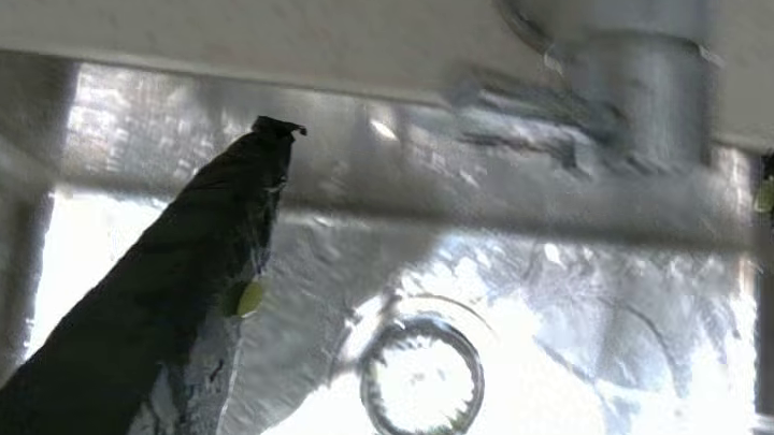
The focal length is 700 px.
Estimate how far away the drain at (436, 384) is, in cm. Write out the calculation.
True size ~ 7.8 cm
Edges: (360, 384), (483, 384)
Size in the image = 483 - 360 = 123 px
Distance = focal length * true size / size in the image = 700 * 7.8 / 123 = 44.4 cm
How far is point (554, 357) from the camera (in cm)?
46.0
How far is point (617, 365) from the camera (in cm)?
46.8
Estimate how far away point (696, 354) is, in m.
0.479
